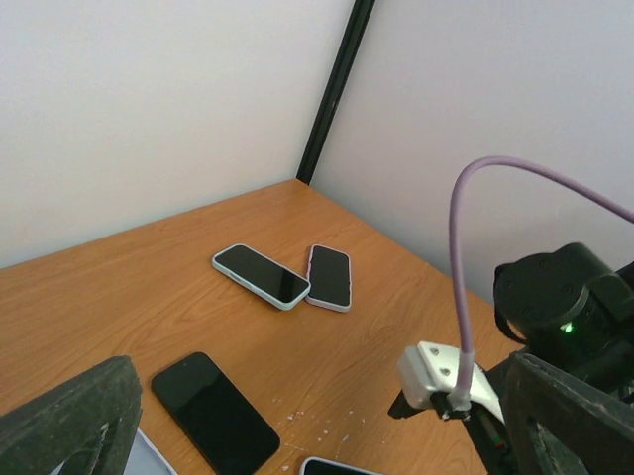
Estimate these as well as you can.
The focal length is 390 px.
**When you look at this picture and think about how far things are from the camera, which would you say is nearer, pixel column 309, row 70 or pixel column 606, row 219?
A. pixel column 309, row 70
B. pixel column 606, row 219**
B.

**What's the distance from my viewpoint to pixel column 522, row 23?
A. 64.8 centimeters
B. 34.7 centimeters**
A.

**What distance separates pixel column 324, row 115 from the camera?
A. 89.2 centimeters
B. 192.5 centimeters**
A.

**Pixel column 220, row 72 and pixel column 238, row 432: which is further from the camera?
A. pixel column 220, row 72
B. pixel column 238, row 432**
A.

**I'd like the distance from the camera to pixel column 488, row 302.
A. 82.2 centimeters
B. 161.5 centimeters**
A.

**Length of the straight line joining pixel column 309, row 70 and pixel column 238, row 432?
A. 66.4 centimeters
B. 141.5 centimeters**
A.

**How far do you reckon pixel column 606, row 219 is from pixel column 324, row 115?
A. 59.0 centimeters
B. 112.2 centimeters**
A.

